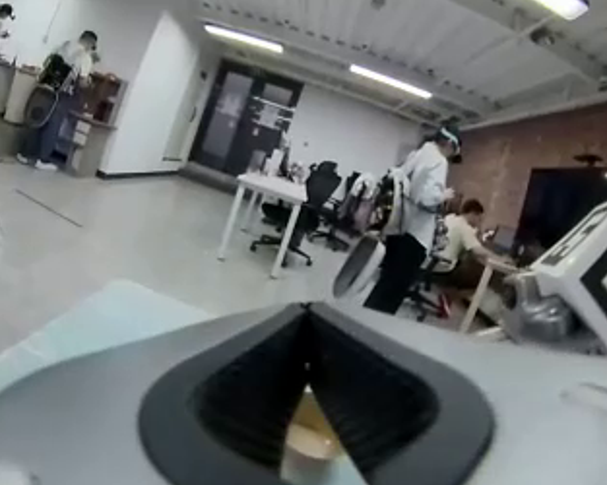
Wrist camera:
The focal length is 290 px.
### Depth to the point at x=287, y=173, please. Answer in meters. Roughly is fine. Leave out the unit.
3.70

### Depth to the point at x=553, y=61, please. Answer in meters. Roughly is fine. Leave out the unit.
2.10

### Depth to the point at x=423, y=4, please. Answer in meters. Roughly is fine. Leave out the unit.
2.11

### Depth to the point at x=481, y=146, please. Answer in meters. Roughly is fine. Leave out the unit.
4.01

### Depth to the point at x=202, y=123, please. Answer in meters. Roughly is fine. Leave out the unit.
4.58

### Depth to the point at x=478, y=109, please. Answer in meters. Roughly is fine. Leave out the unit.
3.84

